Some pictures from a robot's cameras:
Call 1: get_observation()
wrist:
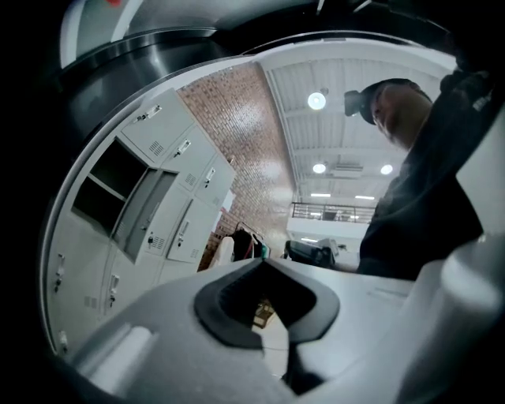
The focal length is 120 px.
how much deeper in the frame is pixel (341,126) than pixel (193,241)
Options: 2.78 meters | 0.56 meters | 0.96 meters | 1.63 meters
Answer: 2.78 meters
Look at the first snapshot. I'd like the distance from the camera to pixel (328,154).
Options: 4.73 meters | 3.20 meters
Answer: 4.73 meters
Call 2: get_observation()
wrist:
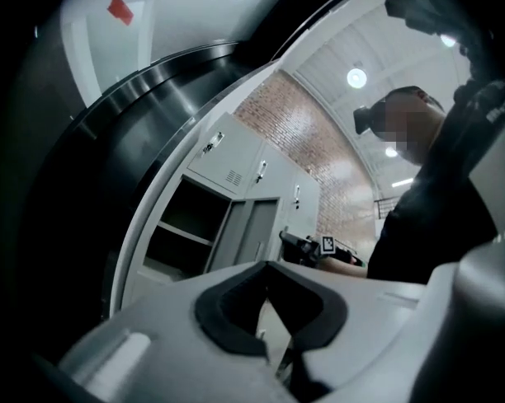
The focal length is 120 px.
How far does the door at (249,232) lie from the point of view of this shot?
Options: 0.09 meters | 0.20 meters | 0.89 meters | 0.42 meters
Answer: 0.42 meters
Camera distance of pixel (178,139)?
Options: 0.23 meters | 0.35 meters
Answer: 0.35 meters
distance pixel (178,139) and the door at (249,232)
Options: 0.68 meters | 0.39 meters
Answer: 0.39 meters
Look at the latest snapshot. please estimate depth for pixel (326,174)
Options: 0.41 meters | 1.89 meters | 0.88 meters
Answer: 1.89 meters
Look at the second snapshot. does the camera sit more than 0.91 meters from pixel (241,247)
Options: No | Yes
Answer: No
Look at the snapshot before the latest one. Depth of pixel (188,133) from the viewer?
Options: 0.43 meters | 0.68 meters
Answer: 0.68 meters
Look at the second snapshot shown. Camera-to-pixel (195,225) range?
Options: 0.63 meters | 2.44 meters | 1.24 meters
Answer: 0.63 meters
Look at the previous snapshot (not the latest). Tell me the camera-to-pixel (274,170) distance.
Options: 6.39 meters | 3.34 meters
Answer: 3.34 meters
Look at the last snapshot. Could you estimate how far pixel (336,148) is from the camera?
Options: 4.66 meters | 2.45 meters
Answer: 2.45 meters
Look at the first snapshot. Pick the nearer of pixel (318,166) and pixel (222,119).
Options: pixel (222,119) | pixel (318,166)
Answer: pixel (222,119)
